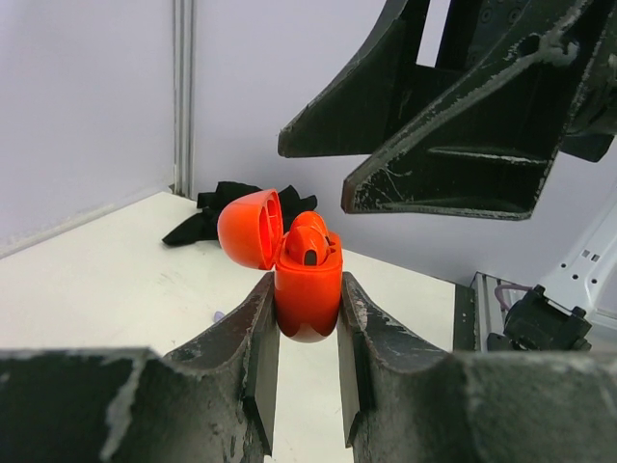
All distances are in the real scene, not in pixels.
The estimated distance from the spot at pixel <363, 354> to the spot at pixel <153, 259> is 64.6 cm.
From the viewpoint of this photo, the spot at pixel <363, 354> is 7.5 cm away.
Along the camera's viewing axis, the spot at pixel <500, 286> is 74.1 cm out.
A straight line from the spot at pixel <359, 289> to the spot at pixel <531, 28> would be 10.7 cm long.
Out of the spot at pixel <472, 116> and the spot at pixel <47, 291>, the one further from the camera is the spot at pixel <47, 291>.
